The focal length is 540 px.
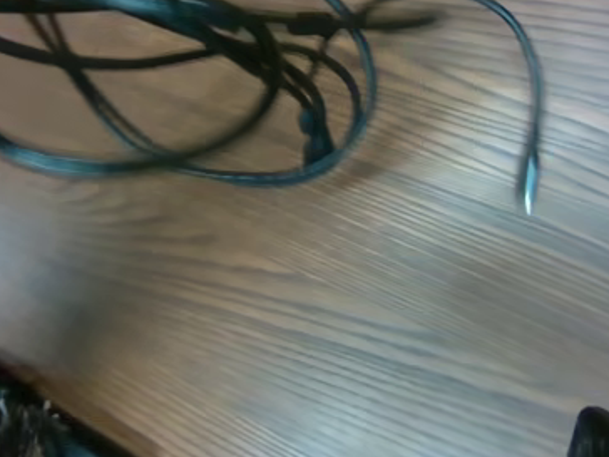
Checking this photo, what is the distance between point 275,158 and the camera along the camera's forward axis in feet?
1.29

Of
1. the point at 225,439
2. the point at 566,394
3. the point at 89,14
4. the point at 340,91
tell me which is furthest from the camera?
the point at 89,14

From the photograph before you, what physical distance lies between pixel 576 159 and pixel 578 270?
66mm

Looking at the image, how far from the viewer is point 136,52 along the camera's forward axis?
434mm

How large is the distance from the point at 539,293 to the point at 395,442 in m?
0.14

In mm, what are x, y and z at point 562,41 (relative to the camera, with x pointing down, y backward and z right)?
(-111, -318, 153)

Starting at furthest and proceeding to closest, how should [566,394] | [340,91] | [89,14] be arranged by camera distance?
[89,14], [340,91], [566,394]

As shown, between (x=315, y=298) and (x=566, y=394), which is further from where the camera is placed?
(x=315, y=298)

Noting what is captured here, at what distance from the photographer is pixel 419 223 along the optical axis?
0.36m

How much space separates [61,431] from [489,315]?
36.3 cm

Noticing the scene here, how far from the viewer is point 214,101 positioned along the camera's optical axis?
41.0 centimetres

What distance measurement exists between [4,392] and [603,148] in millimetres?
507

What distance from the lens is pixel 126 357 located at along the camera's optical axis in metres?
0.45

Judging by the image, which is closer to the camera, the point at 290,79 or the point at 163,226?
the point at 290,79

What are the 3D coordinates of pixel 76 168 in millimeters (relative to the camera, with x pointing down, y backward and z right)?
(-51, -464, -195)

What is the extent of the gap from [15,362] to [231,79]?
13.18 inches

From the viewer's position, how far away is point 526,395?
1.102 feet

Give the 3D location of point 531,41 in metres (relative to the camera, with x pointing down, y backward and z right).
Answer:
(-0.113, -0.325, 0.136)

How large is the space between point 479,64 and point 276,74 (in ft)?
0.46

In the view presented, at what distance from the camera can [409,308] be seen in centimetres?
36.1

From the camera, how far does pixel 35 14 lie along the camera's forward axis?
473mm

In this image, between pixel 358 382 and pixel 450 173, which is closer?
pixel 450 173

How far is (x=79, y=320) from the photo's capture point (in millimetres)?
472
